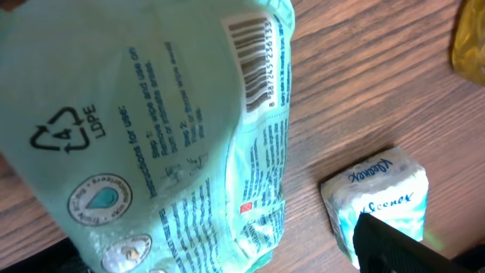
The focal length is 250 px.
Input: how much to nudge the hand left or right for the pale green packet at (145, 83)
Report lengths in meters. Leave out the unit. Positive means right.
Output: -0.022
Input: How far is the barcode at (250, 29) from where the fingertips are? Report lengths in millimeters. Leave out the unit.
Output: 69
